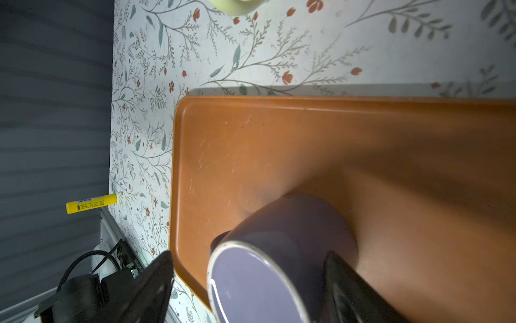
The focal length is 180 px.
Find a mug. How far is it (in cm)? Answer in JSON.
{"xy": [266, 270], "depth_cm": 9.5}
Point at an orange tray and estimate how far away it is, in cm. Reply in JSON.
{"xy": [411, 164], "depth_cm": 12.1}
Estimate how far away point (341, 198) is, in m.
0.148
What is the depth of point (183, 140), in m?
0.281
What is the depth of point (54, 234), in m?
0.540
